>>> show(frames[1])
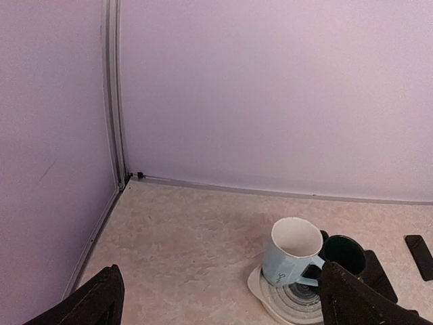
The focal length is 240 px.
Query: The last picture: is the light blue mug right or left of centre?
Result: right
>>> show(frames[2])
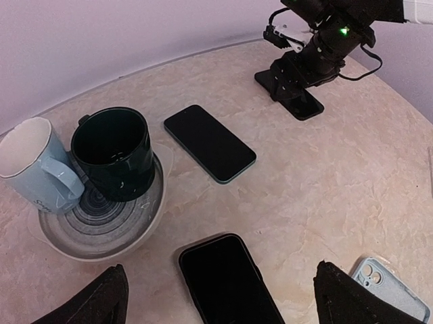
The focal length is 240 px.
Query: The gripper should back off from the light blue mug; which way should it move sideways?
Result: right
